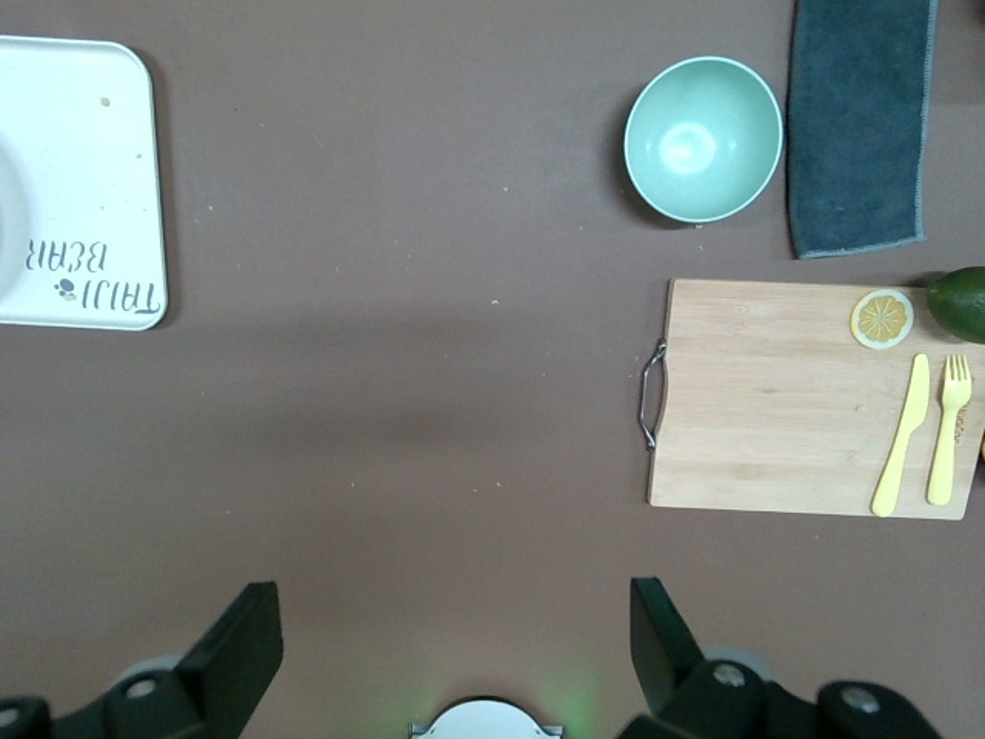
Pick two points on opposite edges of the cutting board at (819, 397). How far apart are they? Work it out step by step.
Actual size: about 23.8 cm
Edges: (814, 513), (824, 285)
Size in pixels = sqrt((824 - 814)^2 + (513 - 285)^2) = 228 px
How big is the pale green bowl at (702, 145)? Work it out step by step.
Actual size: about 13.3 cm
Edges: (704, 57), (704, 220)
Size in pixels = 220 - 57 = 163 px
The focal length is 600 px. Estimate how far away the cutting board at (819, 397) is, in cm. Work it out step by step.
Distance from the camera = focal length * actual size / size in pixels = 600 * 23.8 / 228 = 62.6 cm
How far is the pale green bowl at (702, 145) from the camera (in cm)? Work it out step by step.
Distance from the camera = focal length * actual size / size in pixels = 600 * 13.3 / 163 = 49.0 cm
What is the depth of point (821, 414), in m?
0.60
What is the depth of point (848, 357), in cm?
58.4
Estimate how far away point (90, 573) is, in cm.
68.0
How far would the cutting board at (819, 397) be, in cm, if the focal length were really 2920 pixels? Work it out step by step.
Distance from the camera = focal length * actual size / size in pixels = 2920 * 23.8 / 228 = 304.8 cm
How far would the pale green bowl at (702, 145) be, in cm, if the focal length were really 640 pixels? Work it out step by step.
Distance from the camera = focal length * actual size / size in pixels = 640 * 13.3 / 163 = 52.2 cm
